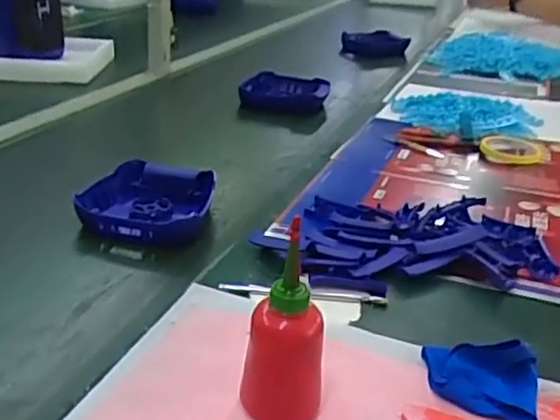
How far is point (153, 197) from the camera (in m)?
0.806
